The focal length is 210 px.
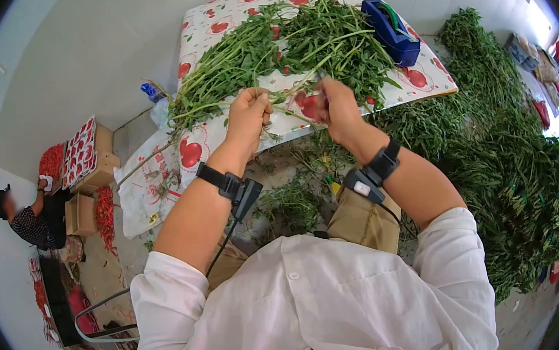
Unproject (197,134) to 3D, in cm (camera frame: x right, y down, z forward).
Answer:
(-19.6, -9.8, 46.7)

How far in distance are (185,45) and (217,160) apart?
0.574 metres

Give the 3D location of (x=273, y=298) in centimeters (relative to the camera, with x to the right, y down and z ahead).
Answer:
(-0.7, 13.8, 20.4)

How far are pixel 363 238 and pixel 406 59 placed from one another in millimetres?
458

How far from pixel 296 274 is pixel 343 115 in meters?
0.230

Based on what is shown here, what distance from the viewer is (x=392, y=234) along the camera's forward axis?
15.68 inches

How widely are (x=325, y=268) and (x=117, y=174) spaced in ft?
4.598

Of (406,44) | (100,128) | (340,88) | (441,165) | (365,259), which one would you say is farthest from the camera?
(100,128)

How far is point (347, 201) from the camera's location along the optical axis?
18.68 inches

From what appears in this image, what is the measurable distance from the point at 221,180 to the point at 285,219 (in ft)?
2.082

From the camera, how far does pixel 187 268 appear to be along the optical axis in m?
0.237

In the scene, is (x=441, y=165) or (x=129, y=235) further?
(x=129, y=235)

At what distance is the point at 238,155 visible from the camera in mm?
308

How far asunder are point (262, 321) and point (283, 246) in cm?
15.8

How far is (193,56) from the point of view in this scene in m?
0.549

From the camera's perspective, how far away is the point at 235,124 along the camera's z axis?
316 mm

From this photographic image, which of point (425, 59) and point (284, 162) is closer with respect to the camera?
point (425, 59)

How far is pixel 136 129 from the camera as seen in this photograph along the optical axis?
1255 millimetres

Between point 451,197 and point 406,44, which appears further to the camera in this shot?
point 406,44

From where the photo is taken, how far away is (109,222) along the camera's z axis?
1007 millimetres

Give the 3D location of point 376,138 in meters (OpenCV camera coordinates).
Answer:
(0.145, -0.055, 0.283)

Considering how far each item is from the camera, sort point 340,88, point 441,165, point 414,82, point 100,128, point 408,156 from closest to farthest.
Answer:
point 408,156 < point 340,88 < point 414,82 < point 441,165 < point 100,128

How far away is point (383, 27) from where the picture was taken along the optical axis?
0.384 m
